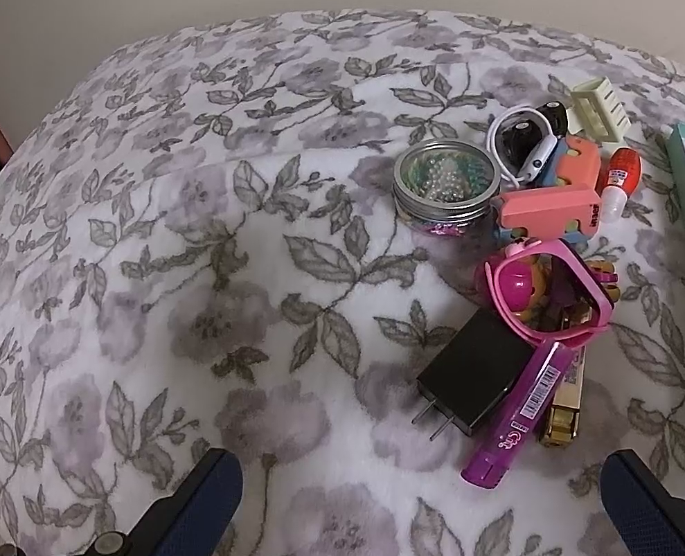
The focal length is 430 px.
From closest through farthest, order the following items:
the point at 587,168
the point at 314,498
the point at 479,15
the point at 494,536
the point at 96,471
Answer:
the point at 494,536, the point at 314,498, the point at 96,471, the point at 587,168, the point at 479,15

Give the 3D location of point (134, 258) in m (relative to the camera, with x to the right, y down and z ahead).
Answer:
(-0.168, -0.020, 0.315)

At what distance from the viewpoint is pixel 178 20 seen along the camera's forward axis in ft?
2.010

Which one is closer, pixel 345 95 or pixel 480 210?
pixel 480 210

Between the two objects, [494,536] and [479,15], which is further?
[479,15]

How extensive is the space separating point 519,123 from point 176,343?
11.18 inches

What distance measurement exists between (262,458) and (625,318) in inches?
9.04

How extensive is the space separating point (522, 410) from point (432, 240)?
130mm

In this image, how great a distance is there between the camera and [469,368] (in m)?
0.194

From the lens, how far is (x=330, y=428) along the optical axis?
8.52 inches

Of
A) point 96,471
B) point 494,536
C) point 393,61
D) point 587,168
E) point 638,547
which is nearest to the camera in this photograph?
point 638,547

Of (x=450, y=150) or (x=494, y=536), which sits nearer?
(x=494, y=536)

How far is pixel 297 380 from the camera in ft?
0.770

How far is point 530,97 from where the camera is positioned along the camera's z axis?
34.0 cm

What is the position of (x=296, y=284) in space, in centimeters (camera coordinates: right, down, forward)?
(-3.0, 0.4, 27.1)

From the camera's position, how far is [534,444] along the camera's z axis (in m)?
0.190

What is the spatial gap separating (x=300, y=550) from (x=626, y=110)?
44.8 centimetres

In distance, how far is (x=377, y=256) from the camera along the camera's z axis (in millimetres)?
272

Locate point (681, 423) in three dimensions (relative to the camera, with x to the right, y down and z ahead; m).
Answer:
(0.191, 0.079, 0.175)

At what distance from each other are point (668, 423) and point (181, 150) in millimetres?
449

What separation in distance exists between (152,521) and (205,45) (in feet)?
2.063

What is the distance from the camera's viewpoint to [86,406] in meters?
0.251

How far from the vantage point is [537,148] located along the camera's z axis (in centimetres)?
25.9
